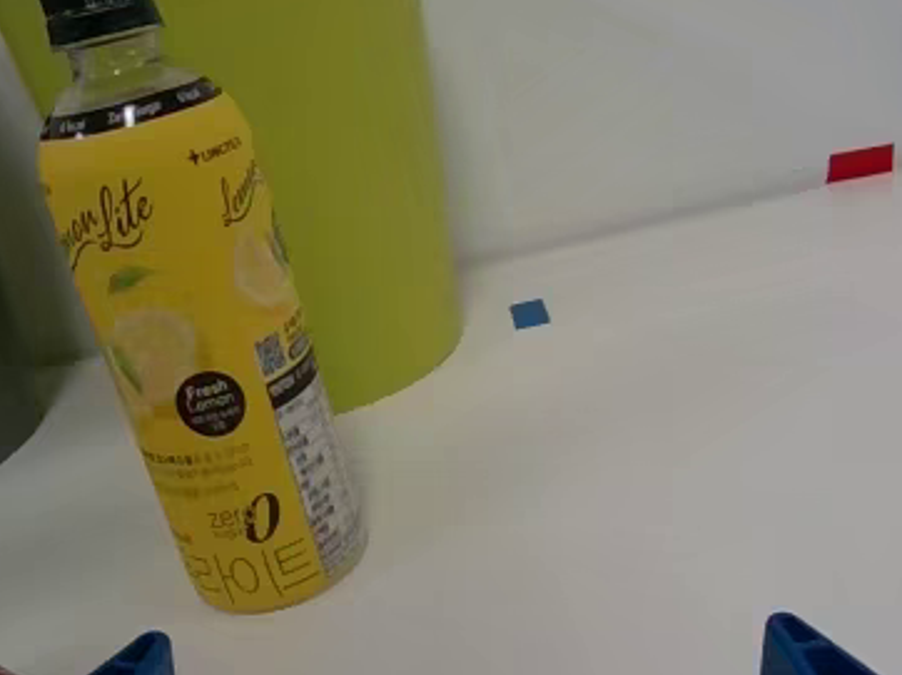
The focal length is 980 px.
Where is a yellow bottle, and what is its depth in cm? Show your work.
Location: (163, 212)
Edges: (87, 311), (282, 249)
Apparent size = √((282 - 87)² + (311 - 249)²) = 205 px
Actual size ≈ 6.0 cm
Distance = focal length × actual size / apparent size = 980 × 6.0 / 205 = 28.7 cm
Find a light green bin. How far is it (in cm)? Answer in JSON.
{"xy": [312, 3], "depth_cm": 38.9}
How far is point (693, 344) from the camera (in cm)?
45.5
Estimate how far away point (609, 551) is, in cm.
32.2
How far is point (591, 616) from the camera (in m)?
0.294
